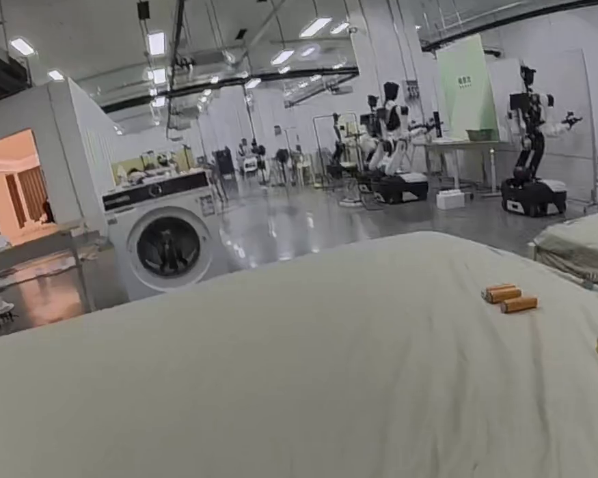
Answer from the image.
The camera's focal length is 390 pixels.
What's the depth of the spot at pixel column 493, row 118 in this frame?
Answer:
Around 473 centimeters
So how far is the spot at pixel column 493, row 118 from the spot at pixel column 242, row 380?
Answer:
Around 532 centimeters
Could you estimate how far the spot at pixel column 193, row 121 is from the camera?
Answer:
Around 762 centimeters
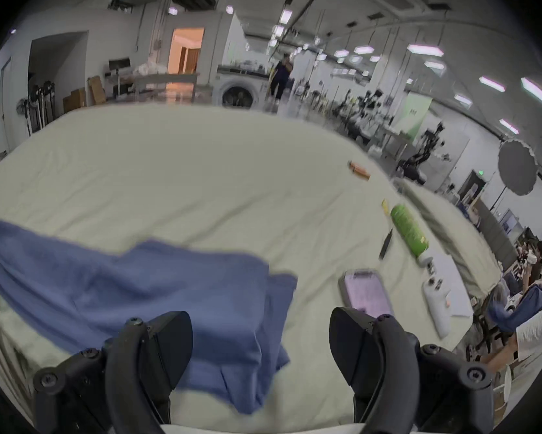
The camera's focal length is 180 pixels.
What's the depth of the spot at pixel column 205, row 119 in this frame?
Answer:
Around 67 centimeters
So how far is the spot at pixel column 248, row 274 from the spot at pixel column 243, row 248?
Answer:
Around 5 centimeters
Could you estimate how far the spot at pixel column 179, row 250 is from the camera?
Answer:
Around 23 centimeters
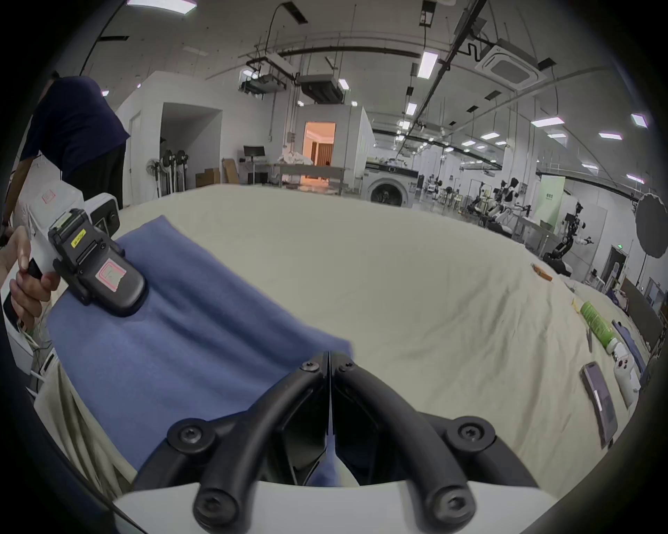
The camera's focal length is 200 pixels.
What's the depth of the spot at pixel column 372, row 172 in this frame?
Answer:
Around 194 centimeters
So how far is the spot at pixel column 372, row 172 from the spot at pixel column 477, row 172?
Answer:
Around 753 centimeters
Could you estimate how far the spot at pixel column 478, row 132 is from the camera?
Answer:
Around 541 centimeters
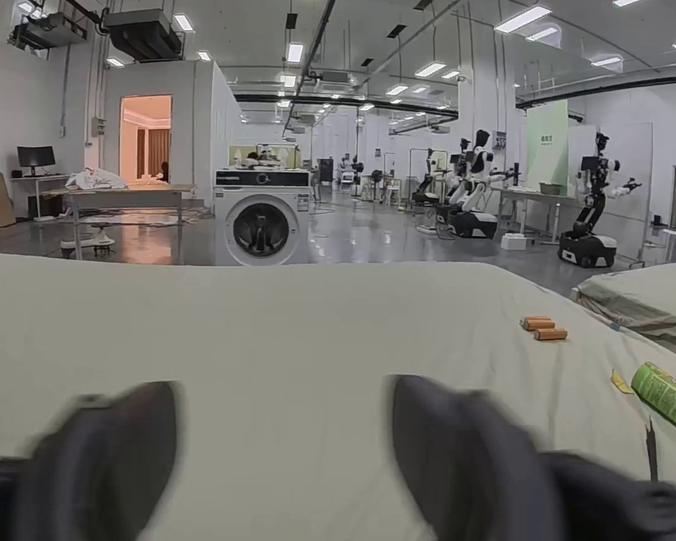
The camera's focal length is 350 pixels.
What's the depth of the spot at pixel column 47, row 67 in this frame?
Answer:
Around 428 centimeters
So how far is the spot at pixel column 212, row 8 from the spot at pixel column 227, row 187?
Answer:
Around 739 centimeters
Could you estimate how far the spot at pixel column 254, row 177 is from the camera?
Answer:
Around 204 centimeters
